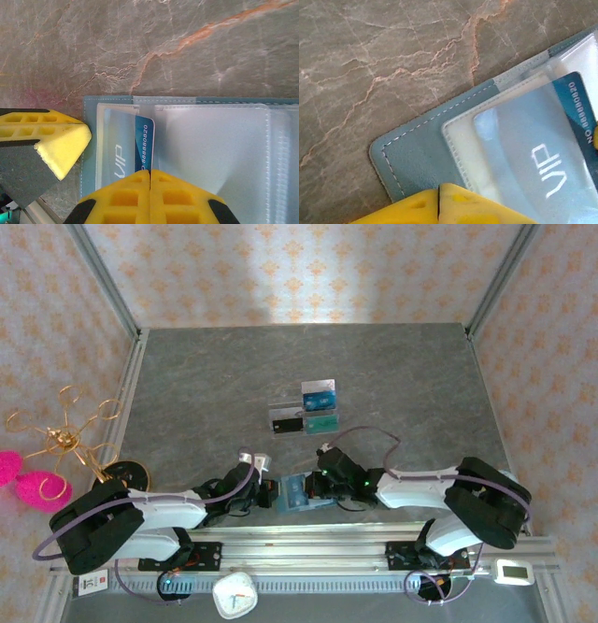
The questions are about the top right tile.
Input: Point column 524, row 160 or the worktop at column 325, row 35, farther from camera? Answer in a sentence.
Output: That's point column 524, row 160.
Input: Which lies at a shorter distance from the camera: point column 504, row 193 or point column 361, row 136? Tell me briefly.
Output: Point column 361, row 136, it seems.
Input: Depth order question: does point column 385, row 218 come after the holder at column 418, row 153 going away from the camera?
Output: No
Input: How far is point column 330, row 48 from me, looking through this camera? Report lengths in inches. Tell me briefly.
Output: 3 inches, roughly.
